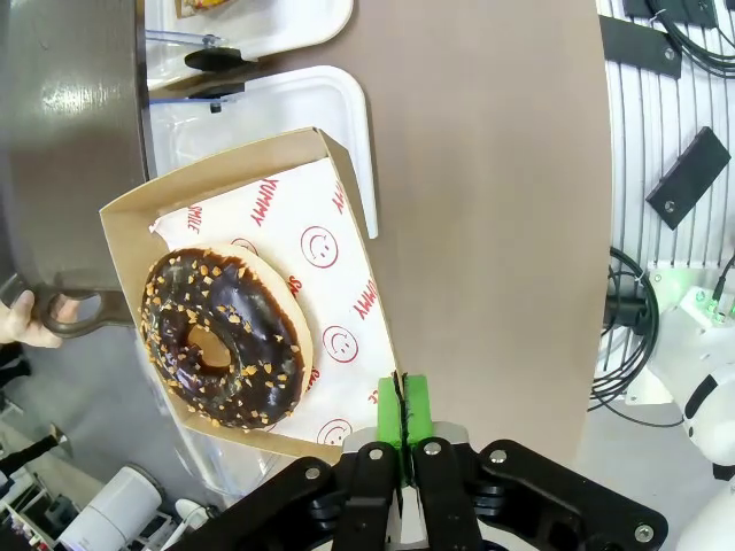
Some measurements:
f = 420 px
From the camera's viewpoint, the farther of the spot at pixel (92, 509) and the spot at pixel (55, 402) is the spot at pixel (55, 402).
The range from the camera to the spot at pixel (408, 195) is 42.2 cm.
Between the spot at pixel (428, 60) and the spot at pixel (697, 310), the one more in the foreground is the spot at pixel (428, 60).
Seen from the camera, of the spot at pixel (248, 87) and the spot at pixel (276, 155) the further one is the spot at pixel (248, 87).
The vector from the spot at pixel (55, 402) to the spot at pixel (92, 509) has a length of 108.6 cm.
